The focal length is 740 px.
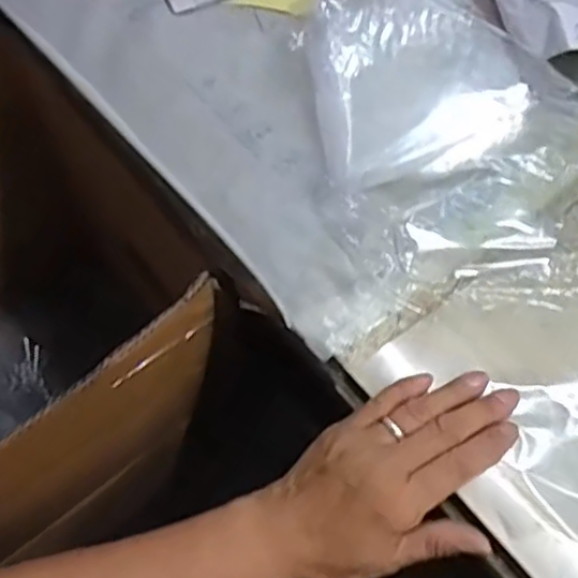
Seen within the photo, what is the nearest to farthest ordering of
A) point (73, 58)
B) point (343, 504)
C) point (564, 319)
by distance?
point (343, 504), point (564, 319), point (73, 58)

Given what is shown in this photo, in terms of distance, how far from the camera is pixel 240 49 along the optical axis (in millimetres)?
559

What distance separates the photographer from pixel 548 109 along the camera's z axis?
50.4cm

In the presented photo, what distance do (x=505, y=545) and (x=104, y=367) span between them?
0.848 ft

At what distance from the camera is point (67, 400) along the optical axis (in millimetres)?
453

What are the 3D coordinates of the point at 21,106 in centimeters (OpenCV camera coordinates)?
(-25.3, -17.2, 71.1)

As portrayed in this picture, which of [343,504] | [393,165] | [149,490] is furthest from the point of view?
[149,490]

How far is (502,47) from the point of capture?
0.519 metres

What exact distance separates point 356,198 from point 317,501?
0.199 m

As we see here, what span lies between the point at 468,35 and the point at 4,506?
17.48 inches

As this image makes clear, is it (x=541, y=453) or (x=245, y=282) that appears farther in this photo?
(x=245, y=282)

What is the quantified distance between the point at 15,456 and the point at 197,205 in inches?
7.68

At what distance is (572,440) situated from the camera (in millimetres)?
411

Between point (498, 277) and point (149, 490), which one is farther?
point (149, 490)

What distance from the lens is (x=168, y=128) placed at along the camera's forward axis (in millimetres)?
532

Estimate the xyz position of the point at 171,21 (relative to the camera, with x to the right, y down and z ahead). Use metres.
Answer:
(-0.091, -0.206, 0.581)

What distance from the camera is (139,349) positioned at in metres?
0.478

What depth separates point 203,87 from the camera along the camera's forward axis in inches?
21.50

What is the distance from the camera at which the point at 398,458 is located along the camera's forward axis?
0.393 metres

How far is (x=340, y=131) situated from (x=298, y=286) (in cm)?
11.7

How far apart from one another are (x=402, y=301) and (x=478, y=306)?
0.047 m

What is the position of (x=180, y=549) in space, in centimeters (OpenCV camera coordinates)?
(-5.9, 14.3, 40.0)
